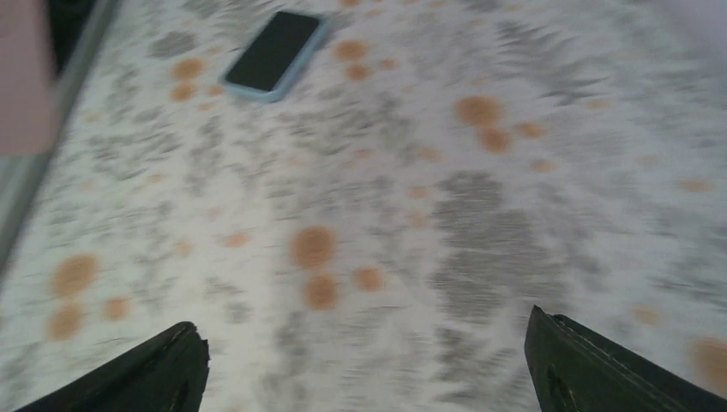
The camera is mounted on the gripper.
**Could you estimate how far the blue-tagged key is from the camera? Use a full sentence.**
I can't spot any blue-tagged key.

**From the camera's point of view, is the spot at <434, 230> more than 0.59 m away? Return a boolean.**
False

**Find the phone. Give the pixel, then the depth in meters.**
<274, 51>, 0.430 m

